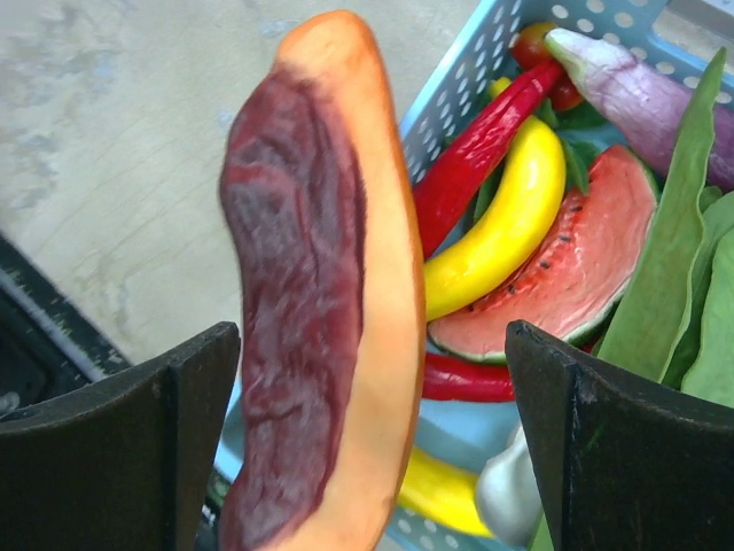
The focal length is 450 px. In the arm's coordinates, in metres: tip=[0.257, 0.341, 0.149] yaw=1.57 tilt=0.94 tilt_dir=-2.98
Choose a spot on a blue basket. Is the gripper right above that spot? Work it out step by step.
Blue basket: pixel (459, 80)
Going straight down, the gripper lands at: (387, 324)
Error right in the picture ~ 0.029 m
Error up in the picture ~ 0.112 m
Picture right, in the arm's axes = (cos(yaw), sin(yaw)) = (cos(1.57), sin(1.57)) = (0.001, 1.000)
Picture up, in the arm's axes = (-sin(yaw), cos(yaw)) = (-1.000, 0.001)
Move = error right * picture right + error up * picture up = 0.029 * (0.001, 1.000) + 0.112 * (-1.000, 0.001) = (-0.112, 0.029) m
Target = tip + move = (0.257, 0.341) + (-0.112, 0.029) = (0.145, 0.370) m
Distance to move = sqrt((-0.112)**2 + 0.029**2) = 0.116 m
Lined up (within 0.02 m)? 0.116 >= 0.02, so no
